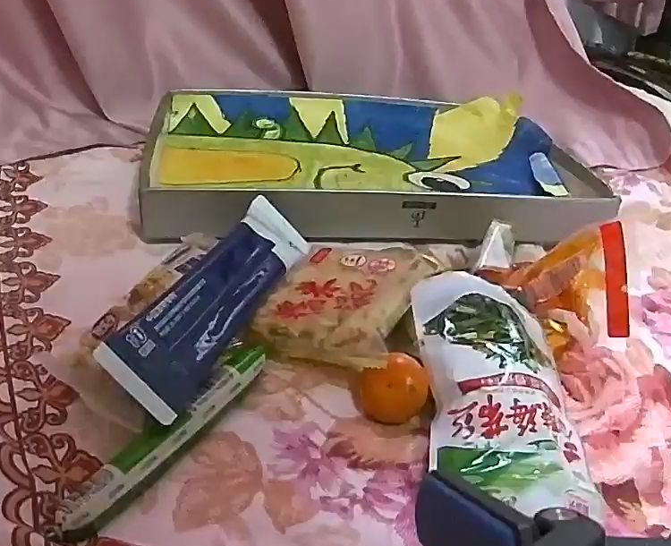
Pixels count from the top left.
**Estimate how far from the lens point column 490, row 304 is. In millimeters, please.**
~340 mm.

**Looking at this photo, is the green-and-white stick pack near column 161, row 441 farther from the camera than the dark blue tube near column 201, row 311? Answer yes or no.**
No.

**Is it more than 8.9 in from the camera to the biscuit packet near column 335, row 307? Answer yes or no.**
Yes.

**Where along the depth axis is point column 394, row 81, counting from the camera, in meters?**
~0.688 m.

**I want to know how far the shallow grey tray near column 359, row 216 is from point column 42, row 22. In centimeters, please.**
~36.3 cm.

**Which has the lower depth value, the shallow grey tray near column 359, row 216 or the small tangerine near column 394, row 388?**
The small tangerine.

